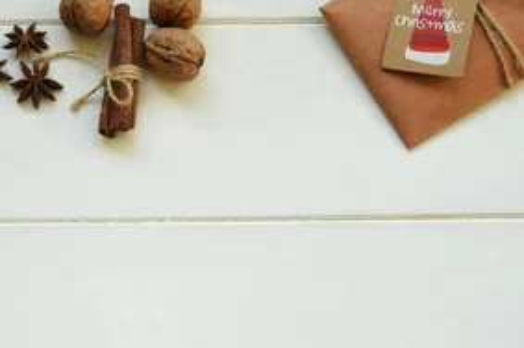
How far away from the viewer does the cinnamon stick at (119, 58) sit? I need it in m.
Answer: Estimated at 0.934 m.
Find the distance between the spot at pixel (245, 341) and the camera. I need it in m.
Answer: The camera is 0.929 m from the spot at pixel (245, 341).
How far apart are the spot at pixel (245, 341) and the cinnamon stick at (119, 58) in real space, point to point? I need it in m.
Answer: Just about 0.195 m.
